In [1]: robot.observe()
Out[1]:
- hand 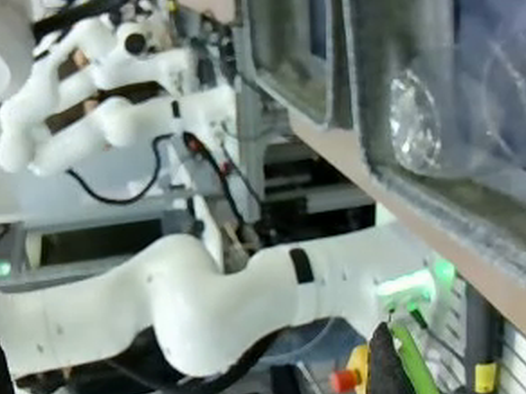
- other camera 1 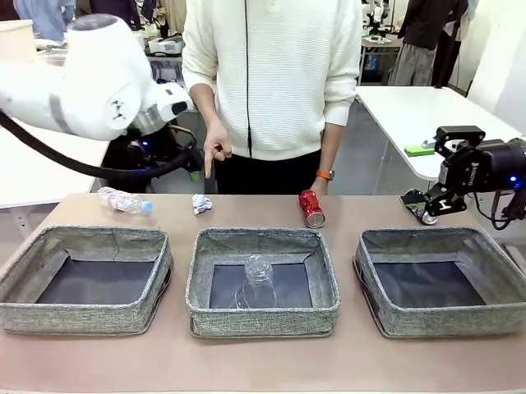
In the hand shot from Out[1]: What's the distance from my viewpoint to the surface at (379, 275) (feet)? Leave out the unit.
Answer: 2.9
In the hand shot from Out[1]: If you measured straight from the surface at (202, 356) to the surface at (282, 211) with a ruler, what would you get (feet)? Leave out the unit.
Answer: 4.2
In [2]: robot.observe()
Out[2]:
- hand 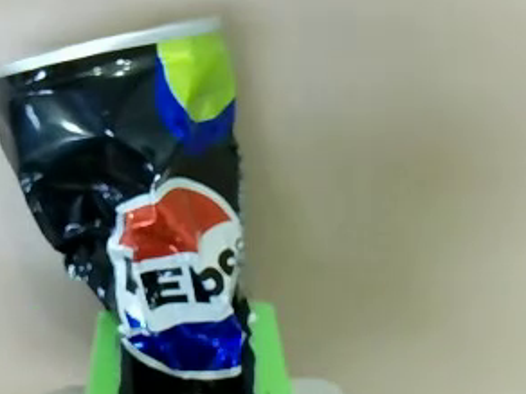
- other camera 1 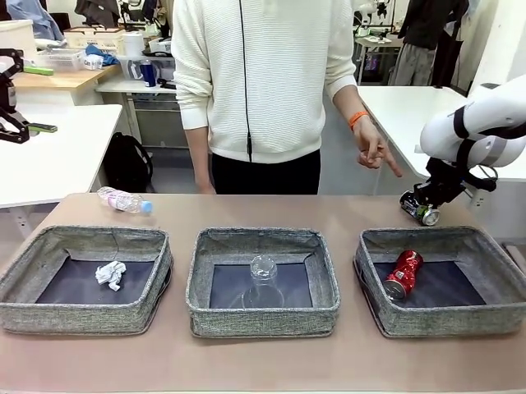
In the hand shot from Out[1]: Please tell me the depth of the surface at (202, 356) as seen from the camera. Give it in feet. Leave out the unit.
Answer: 2.7
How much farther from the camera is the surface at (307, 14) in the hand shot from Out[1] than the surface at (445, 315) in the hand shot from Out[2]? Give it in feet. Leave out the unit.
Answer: 2.1
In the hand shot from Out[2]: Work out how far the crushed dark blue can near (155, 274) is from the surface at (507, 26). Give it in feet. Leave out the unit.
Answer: 0.4
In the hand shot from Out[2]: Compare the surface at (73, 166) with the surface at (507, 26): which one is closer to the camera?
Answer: surface at (73, 166)
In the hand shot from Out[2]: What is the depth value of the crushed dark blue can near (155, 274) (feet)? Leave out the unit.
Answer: 0.4
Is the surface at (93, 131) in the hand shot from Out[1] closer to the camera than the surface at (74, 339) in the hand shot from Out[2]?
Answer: No
